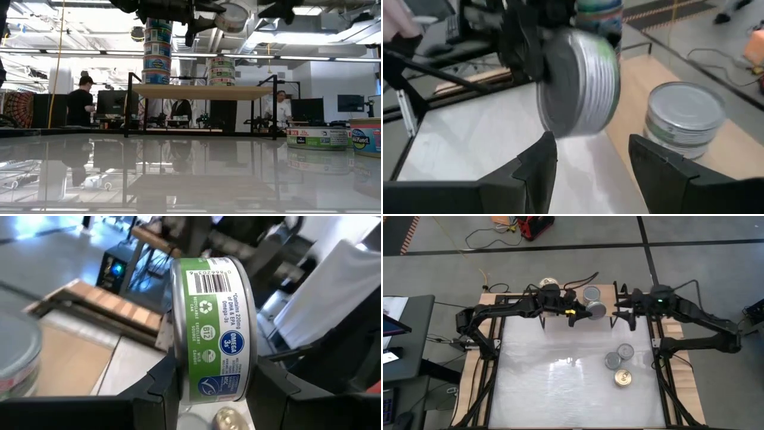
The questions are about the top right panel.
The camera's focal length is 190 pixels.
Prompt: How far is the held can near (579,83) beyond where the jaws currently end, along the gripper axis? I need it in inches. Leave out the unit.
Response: 1.5

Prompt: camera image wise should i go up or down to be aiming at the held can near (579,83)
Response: up

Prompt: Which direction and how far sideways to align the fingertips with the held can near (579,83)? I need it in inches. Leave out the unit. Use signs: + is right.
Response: -0.3

